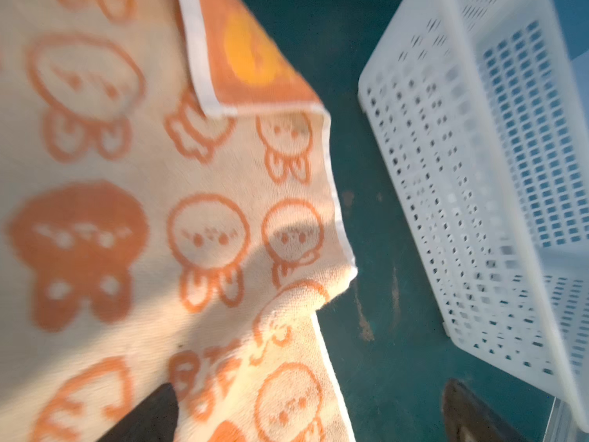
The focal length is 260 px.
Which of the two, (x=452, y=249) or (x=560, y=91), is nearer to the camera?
(x=452, y=249)

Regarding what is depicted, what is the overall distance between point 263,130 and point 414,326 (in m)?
0.21

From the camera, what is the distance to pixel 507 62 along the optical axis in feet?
0.94

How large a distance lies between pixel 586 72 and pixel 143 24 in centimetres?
46.5

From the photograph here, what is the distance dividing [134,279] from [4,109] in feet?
0.28

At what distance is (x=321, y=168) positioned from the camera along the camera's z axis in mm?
203

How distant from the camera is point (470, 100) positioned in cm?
14.9

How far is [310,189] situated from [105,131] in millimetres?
122

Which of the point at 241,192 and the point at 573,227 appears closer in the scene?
the point at 241,192

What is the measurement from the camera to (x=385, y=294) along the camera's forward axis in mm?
223

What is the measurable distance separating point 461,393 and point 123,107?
186 millimetres

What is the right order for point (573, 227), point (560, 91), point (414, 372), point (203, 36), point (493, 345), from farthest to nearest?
point (573, 227)
point (560, 91)
point (414, 372)
point (493, 345)
point (203, 36)

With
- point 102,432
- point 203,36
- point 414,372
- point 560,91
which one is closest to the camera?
point 102,432

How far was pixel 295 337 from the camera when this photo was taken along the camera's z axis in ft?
0.58

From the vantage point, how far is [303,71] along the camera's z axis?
207 millimetres

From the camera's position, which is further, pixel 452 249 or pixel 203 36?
pixel 452 249

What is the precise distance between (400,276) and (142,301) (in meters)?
0.20

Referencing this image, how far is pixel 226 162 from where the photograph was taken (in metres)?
0.17

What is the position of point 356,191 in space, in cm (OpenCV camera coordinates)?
(5.3, -2.3, 22.0)

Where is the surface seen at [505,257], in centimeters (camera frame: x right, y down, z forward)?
(14.1, 2.3, 16.6)

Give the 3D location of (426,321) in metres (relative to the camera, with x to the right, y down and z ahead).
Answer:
(0.128, 0.092, 0.246)

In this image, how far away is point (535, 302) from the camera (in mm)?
161

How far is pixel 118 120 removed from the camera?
0.14 meters
